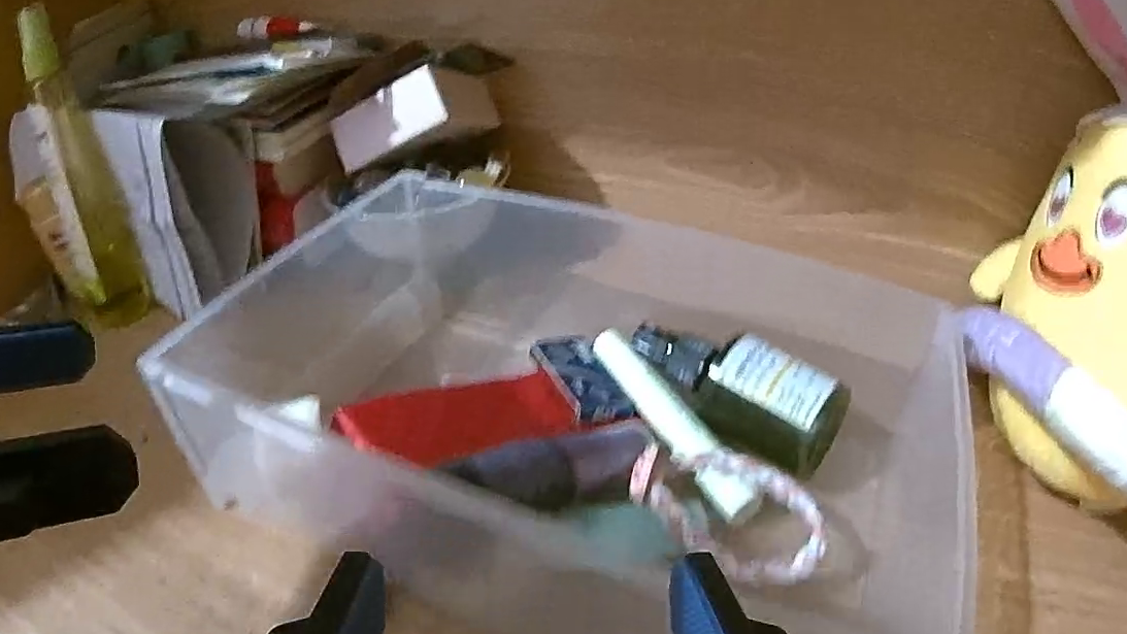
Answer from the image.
<question>If I nudge the yellow bottle at column 78, row 208 away from the dark green bottle at column 760, row 399, which way does it travel in the photo, left or right?</question>
<answer>left</answer>
<question>Turn the photo upside down with a half-turn. Is the dark green bottle at column 760, row 399 then to the right or left of the yellow bottle at column 78, row 208?</question>
<answer>left</answer>
